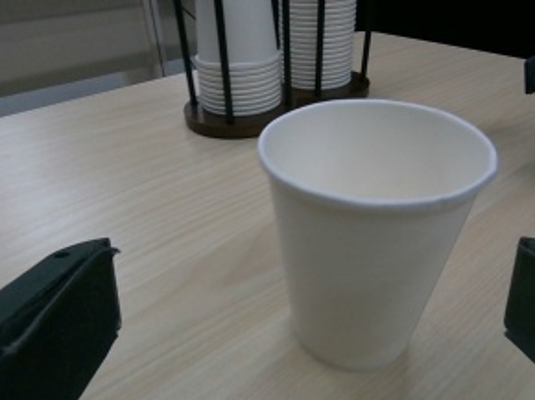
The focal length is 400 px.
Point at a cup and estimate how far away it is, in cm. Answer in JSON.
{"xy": [379, 222], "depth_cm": 11.3}
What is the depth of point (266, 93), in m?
0.35
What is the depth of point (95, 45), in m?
1.48
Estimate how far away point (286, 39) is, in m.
0.34
